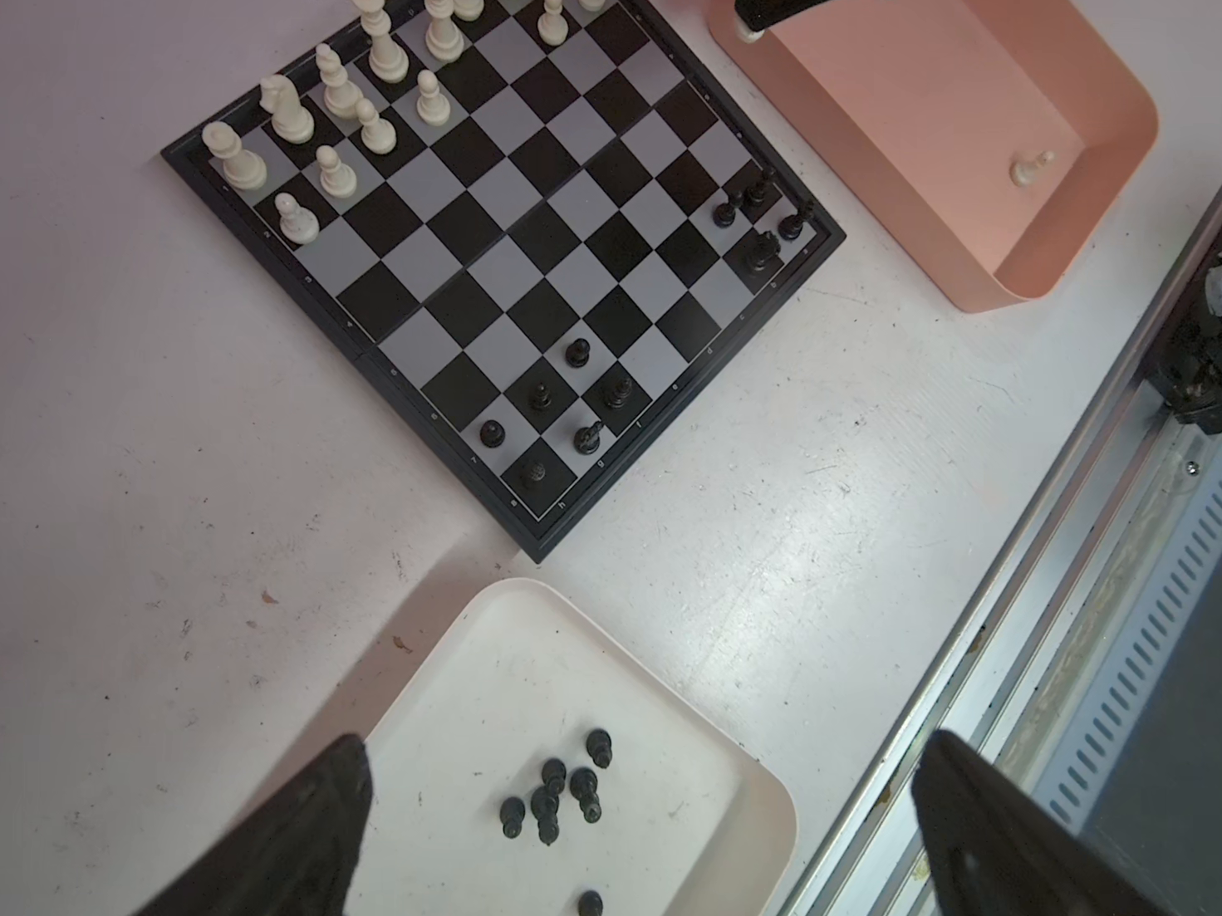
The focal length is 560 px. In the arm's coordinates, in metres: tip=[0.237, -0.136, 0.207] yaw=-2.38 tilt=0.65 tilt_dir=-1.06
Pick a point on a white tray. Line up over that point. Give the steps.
White tray: at (527, 675)
Where the gripper would land: (561, 627)
Offset right in the picture ≈ -0.016 m
Offset up in the picture ≈ -0.022 m
Picture right, in the arm's axes = (cos(yaw), sin(yaw)) = (cos(-2.38), sin(-2.38)) = (-0.724, -0.690)
Picture up, in the arm's axes = (-sin(yaw), cos(yaw)) = (0.690, -0.724)
Move = offset right × picture right + offset up × picture up = -0.016 × (-0.724, -0.690) + (-0.022) × (0.690, -0.724) = (-0.004, 0.027) m
Goal = tip + move = (0.237, -0.136) + (-0.004, 0.027) = (0.233, -0.109) m
Length of the move = √((-0.004)² + 0.027²) = 0.027 m
Lined up before the move (within 0.02 m)? 0.027 ≥ 0.02, so no
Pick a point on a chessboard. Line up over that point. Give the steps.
Chessboard: at (521, 239)
Where the gripper would land: (561, 627)
Offset right in the picture ≈ -0.025 m
Offset up in the picture ≈ 0.184 m
Picture right, in the arm's axes = (cos(yaw), sin(yaw)) = (cos(-2.38), sin(-2.38)) = (-0.724, -0.690)
Picture up, in the arm's axes = (-sin(yaw), cos(yaw)) = (0.690, -0.724)
Move = offset right × picture right + offset up × picture up = -0.025 × (-0.724, -0.690) + 0.184 × (0.690, -0.724) = (0.145, -0.116) m
Goal = tip + move = (0.237, -0.136) + (0.145, -0.116) = (0.382, -0.252) m
Length of the move = √(0.145² + (-0.116)²) = 0.186 m
Lined up before the move (within 0.02 m)? 0.186 ≥ 0.02, so no
